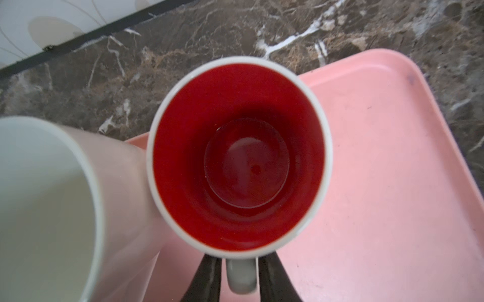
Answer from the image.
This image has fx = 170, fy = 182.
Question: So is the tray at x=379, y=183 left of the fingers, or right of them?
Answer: The tray at x=379, y=183? right.

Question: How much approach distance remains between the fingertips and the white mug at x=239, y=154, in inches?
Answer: Looks like 2.6 in.

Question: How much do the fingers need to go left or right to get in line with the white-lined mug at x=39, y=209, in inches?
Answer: Approximately 4.0 in left.

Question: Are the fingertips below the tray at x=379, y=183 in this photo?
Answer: Yes.

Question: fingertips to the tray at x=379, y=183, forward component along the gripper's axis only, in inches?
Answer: Something like 2.1 in.

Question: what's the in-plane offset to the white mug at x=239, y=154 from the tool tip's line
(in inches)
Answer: Move the gripper 0.0 in left and 0.8 in up.

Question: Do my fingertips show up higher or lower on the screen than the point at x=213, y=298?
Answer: In the photo, the fingertips appear higher than the point at x=213, y=298.

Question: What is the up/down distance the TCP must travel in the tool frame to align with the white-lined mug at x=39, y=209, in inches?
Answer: Approximately 0.9 in up.

